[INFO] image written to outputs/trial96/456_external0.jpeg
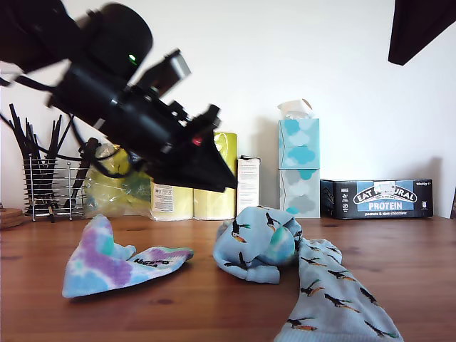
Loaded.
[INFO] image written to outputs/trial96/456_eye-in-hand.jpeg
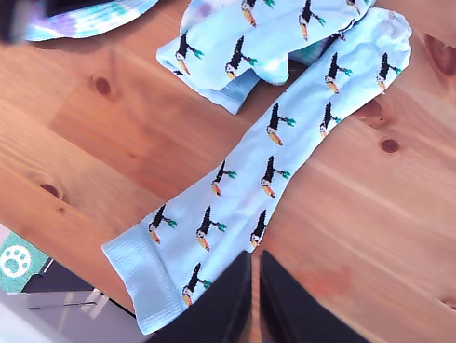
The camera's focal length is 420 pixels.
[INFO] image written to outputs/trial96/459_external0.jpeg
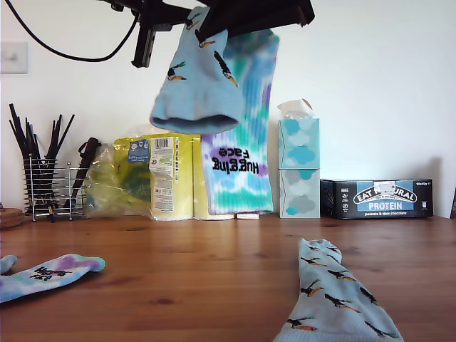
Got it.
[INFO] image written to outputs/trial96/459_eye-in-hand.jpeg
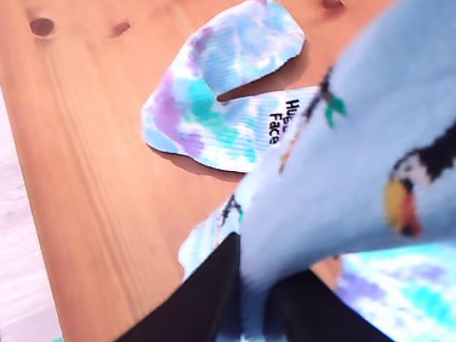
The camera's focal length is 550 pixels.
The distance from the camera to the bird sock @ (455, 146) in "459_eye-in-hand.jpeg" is 8.4 cm.
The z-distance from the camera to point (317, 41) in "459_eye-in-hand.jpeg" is 47.9 cm.
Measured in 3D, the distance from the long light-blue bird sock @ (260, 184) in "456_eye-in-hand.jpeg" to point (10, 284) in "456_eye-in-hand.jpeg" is 96.6 cm.
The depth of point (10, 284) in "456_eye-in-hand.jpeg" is 106.2 cm.
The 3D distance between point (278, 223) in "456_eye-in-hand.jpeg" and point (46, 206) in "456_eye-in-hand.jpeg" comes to 19.0 cm.
